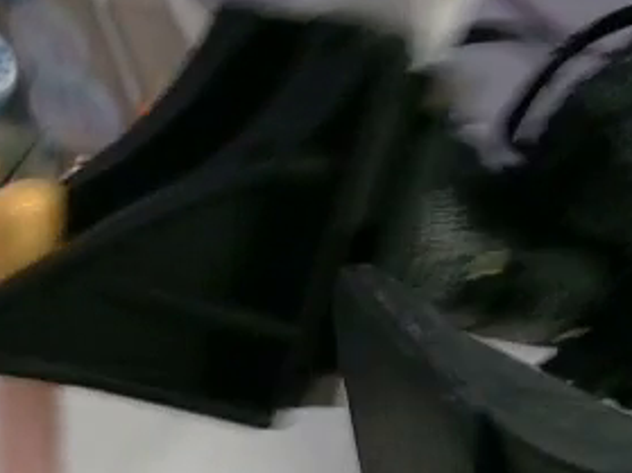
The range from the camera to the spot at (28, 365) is 18.8 cm.
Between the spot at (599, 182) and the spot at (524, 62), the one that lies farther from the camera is the spot at (524, 62).
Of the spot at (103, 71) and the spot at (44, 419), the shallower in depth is the spot at (44, 419).
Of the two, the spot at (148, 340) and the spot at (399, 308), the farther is the spot at (148, 340).
